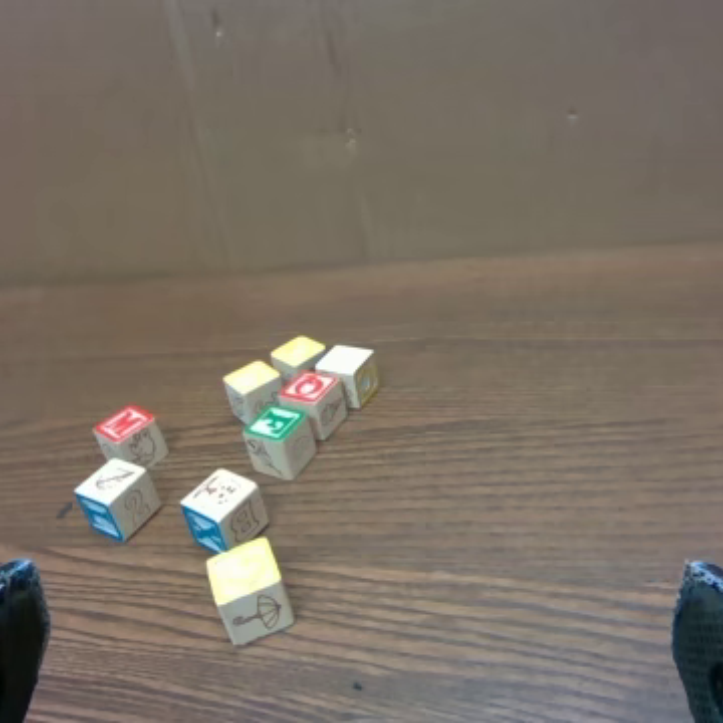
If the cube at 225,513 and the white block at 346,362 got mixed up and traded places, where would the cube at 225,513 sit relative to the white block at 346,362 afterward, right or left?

Right

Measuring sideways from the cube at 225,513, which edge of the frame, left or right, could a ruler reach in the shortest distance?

Left

